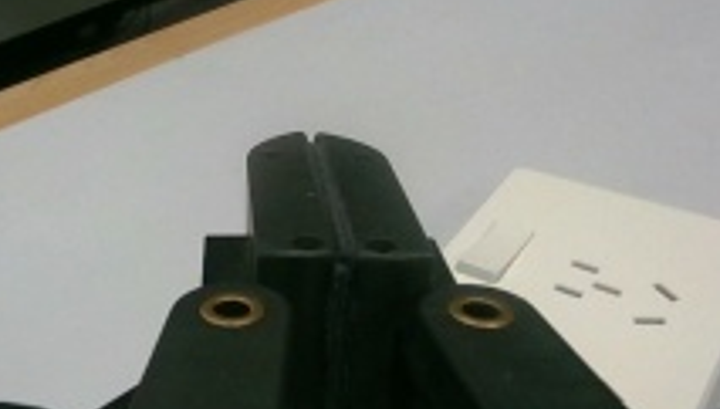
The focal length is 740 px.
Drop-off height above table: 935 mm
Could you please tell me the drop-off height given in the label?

The drop-off height given is 935 mm.

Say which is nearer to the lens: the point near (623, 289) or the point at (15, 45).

The point near (623, 289) is closest.

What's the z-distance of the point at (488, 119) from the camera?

Depth: 36.5 cm.

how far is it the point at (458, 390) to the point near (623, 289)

Around 17.8 cm.

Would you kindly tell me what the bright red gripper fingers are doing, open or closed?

The gripper fingers are actually black rather than red, and they look closed.

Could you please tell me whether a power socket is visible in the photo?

Yes, there is.

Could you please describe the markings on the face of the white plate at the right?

Short, dark slots

